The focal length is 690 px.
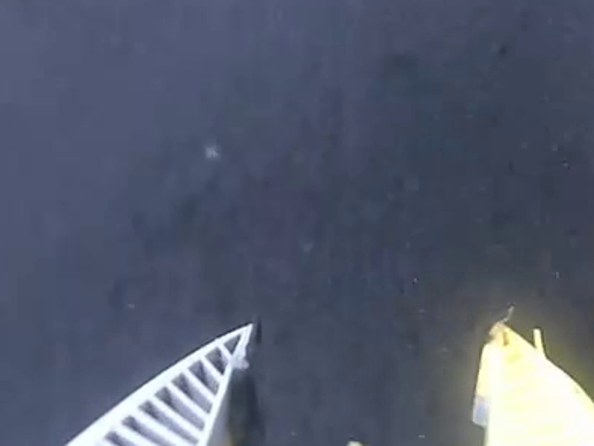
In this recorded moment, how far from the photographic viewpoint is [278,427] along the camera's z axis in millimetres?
268

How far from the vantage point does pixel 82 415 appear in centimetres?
31.5

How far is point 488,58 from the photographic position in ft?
1.04

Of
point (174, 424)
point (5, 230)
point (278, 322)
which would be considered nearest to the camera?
point (174, 424)

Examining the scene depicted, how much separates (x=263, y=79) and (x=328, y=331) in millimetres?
163

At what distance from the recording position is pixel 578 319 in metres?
0.24

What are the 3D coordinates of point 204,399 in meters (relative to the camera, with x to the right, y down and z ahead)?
(-0.014, 0.027, 0.105)

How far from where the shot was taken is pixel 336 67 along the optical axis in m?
0.36

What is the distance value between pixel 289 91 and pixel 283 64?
0.074 ft

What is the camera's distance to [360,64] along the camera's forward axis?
1.160ft

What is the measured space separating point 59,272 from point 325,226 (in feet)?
0.51

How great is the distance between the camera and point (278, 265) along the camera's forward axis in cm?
30.9

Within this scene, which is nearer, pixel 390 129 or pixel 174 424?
pixel 174 424

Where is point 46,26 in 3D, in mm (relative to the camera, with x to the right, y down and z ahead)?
(-184, -145, 516)

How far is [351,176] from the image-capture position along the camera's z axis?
0.32m

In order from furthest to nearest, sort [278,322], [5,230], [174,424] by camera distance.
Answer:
1. [5,230]
2. [278,322]
3. [174,424]

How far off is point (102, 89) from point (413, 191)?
0.780 feet

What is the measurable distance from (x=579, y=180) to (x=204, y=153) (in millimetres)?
193

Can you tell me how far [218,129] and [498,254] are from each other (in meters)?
0.18

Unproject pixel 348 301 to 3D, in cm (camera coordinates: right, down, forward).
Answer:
(2.1, 3.3, 28.3)

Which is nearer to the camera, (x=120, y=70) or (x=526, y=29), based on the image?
(x=526, y=29)

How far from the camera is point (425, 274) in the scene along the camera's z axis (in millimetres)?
274

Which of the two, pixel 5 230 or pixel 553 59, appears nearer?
pixel 553 59
